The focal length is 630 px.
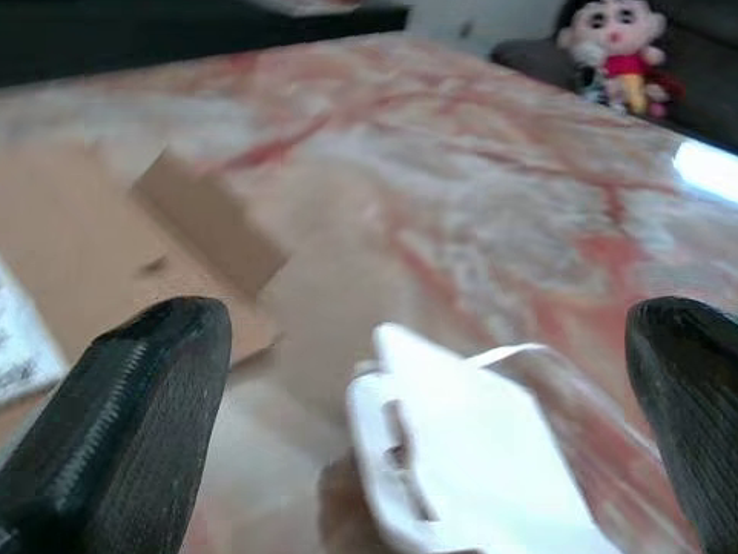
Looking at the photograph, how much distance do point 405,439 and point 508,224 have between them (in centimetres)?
25.3

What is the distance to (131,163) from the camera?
0.341 metres

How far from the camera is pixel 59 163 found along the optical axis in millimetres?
300

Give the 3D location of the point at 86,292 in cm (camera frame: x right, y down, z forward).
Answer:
(-10.5, 0.6, 22.9)

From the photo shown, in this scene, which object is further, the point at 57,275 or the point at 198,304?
the point at 57,275

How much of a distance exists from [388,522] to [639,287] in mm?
271

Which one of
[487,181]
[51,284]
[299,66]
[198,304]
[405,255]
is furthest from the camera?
[299,66]

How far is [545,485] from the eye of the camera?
0.644 ft

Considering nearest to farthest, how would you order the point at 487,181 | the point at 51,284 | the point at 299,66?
the point at 51,284, the point at 487,181, the point at 299,66

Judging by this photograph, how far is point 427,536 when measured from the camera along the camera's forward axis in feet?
0.436

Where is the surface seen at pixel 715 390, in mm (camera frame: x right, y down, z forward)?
(43, 14, 75)

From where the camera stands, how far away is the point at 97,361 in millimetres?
71

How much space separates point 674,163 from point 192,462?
61.7cm

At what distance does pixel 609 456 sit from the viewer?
22.9 cm

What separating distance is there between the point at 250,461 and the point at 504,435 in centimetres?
8.2

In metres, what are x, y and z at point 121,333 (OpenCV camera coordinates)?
(-0.031, 0.007, 0.078)

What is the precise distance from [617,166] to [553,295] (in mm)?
271

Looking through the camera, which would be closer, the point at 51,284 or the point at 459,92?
the point at 51,284

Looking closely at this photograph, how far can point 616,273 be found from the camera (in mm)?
362

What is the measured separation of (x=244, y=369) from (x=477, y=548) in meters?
0.122

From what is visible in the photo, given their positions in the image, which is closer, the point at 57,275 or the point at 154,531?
the point at 154,531

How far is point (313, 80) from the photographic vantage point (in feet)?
1.774

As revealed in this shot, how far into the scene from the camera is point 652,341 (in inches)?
3.58
